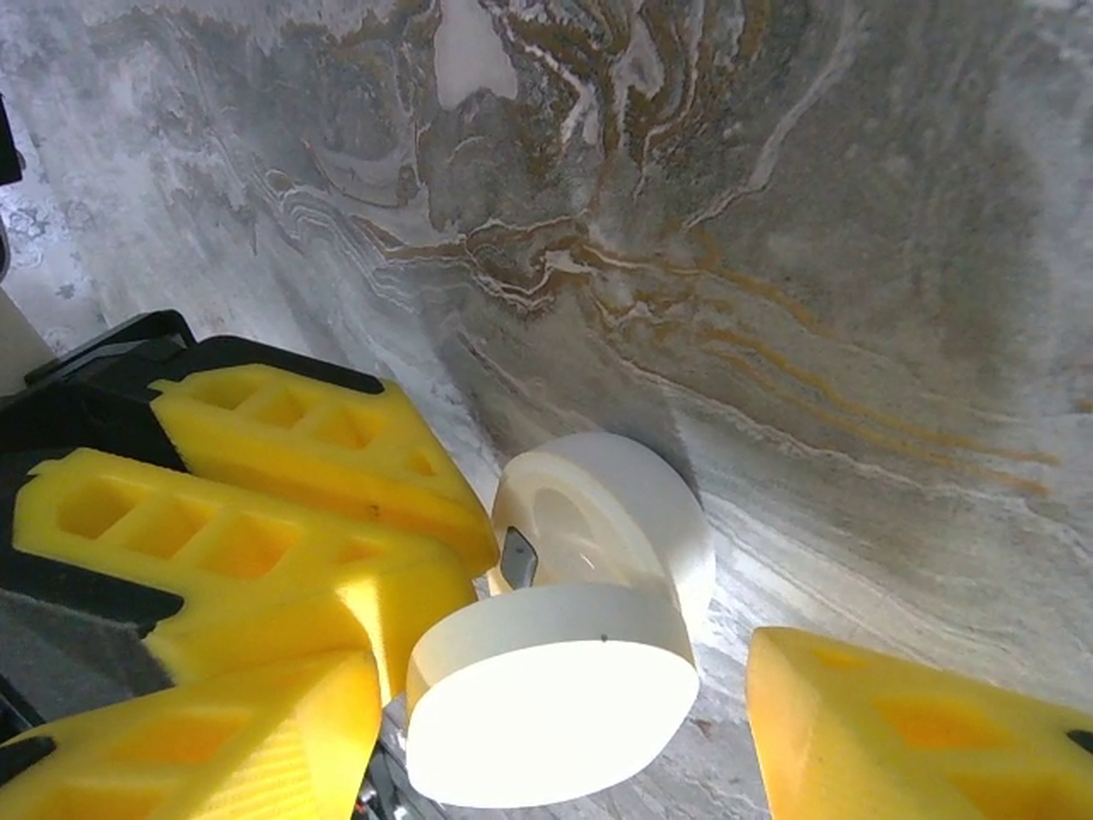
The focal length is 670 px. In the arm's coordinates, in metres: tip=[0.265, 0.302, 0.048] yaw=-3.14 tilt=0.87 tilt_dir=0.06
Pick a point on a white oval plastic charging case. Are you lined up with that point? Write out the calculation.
White oval plastic charging case: pixel (549, 691)
Spot straight below the gripper: (556, 663)
Gap right in the picture ≈ 0.006 m
Gap up in the picture ≈ 0.005 m, after correcting for the viewing angle (in raw pixels, the point is below the landing spot)
Picture right, in the arm's axes = (cos(yaw), sin(yaw)) = (cos(-3.14), sin(-3.14)) = (-1.000, -0.002)
Picture up, in the arm's axes = (-sin(yaw), cos(yaw)) = (0.002, -1.000)
Move = gap right × picture right + gap up × picture up = 0.006 × (-1.000, -0.002) + 0.005 × (0.002, -1.000) = (-0.006, -0.005) m
Target = tip + move = (0.265, 0.302) + (-0.006, -0.005) = (0.259, 0.297) m
Length of the move = √((-0.006)² + (-0.005)²) = 0.008 m
Lined up (within 0.02 m)? 0.008 < 0.02, so yes
